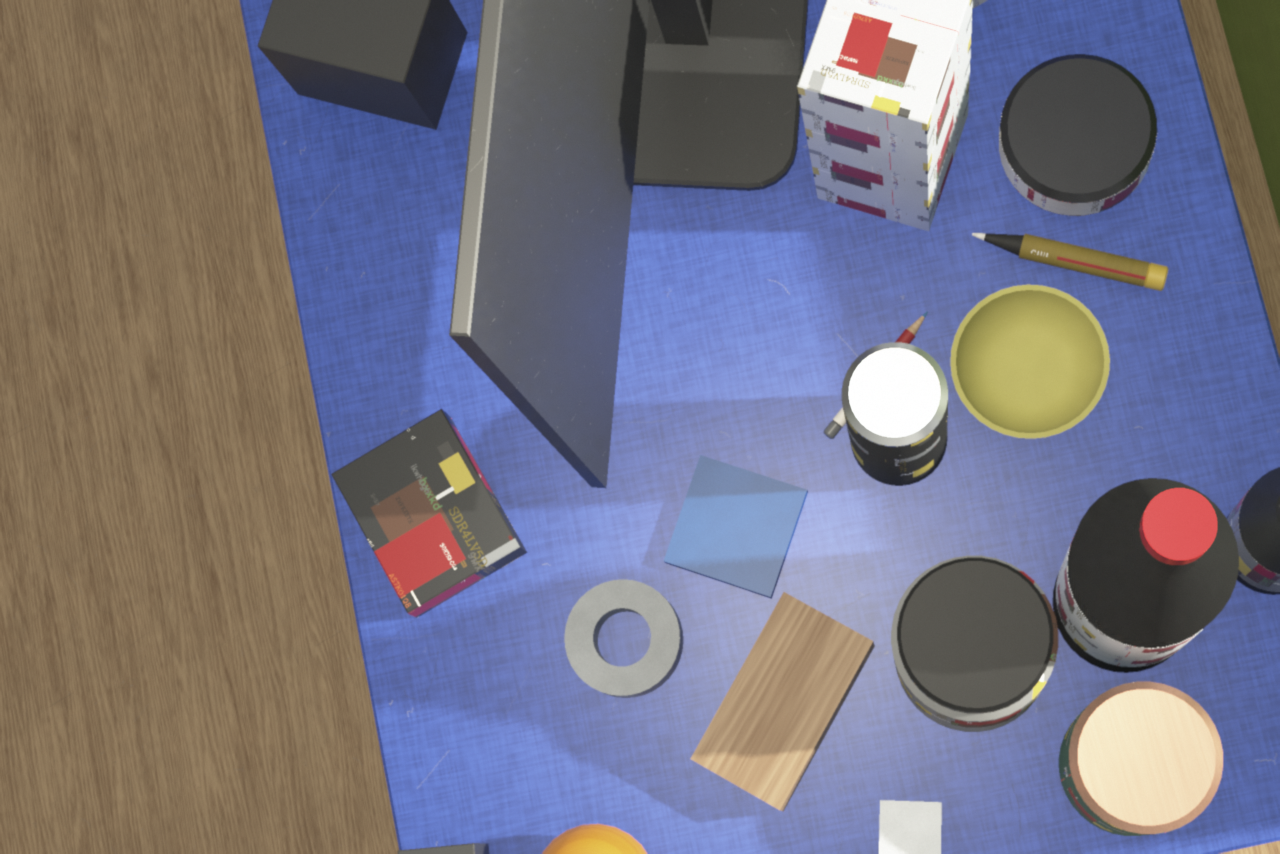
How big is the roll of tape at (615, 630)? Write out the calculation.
Real span ~ 6.4 cm
Edges: (582, 597), (665, 680)
Span in pixels = sqrt((665 - 582)**2 + (680 - 597)**2) = 117 px
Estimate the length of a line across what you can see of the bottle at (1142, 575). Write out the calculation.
Real span ~ 7.3 cm
Edges: (1083, 516), (1198, 631)
Span in pixels = sqrt((1198 - 1083)**2 + (631 - 516)**2) = 163 px
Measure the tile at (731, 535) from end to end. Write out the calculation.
Real span ~ 6.3 cm
Edges: (717, 580), (753, 472)
Span in pixels = sqrt((753 - 717)**2 + (580 - 472)**2) = 114 px
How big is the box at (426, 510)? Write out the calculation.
Real span ~ 9.4 cm
Edges: (387, 441), (469, 586)
Span in pixels = sqrt((469 - 387)**2 + (586 - 441)**2) = 167 px
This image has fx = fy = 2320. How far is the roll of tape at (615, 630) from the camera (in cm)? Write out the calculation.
Distance = focal length * real span / span in pixels = 2320 * 6.4 / 117 = 126.9 cm
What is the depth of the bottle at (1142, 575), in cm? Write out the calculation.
Distance = focal length * real span / span in pixels = 2320 * 7.3 / 163 = 103.9 cm
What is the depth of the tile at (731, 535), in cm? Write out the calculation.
Distance = focal length * real span / span in pixels = 2320 * 6.3 / 114 = 128.2 cm
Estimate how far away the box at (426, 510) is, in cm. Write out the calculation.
Distance = focal length * real span / span in pixels = 2320 * 9.4 / 167 = 130.6 cm
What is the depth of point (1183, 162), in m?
1.295
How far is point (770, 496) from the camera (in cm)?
128.1
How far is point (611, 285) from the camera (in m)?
1.201
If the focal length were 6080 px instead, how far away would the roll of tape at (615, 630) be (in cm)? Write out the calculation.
Distance = focal length * real span / span in pixels = 6080 * 6.4 / 117 = 332.6 cm
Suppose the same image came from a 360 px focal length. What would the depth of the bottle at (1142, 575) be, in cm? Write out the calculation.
Distance = focal length * real span / span in pixels = 360 * 7.3 / 163 = 16.1 cm
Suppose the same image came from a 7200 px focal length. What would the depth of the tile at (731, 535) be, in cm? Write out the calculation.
Distance = focal length * real span / span in pixels = 7200 * 6.3 / 114 = 397.9 cm
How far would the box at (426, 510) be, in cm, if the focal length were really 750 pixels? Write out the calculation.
Distance = focal length * real span / span in pixels = 750 * 9.4 / 167 = 42.2 cm
